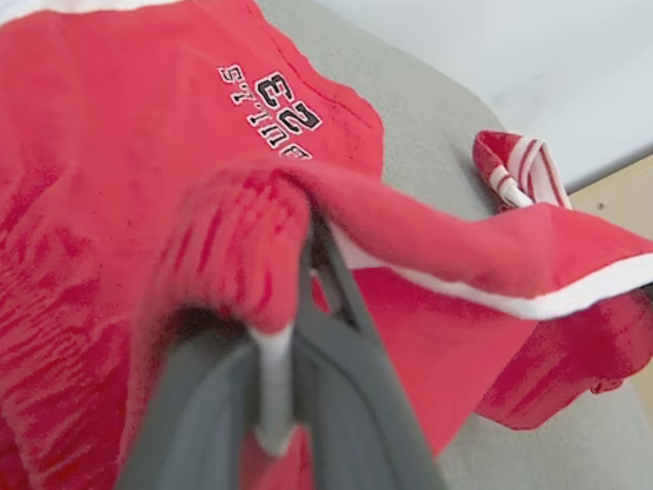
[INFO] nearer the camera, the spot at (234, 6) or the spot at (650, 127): spot at (234, 6)
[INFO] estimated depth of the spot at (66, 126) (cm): 20.3
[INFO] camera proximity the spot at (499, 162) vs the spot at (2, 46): spot at (2, 46)
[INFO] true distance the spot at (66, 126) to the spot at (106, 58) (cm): 5.1
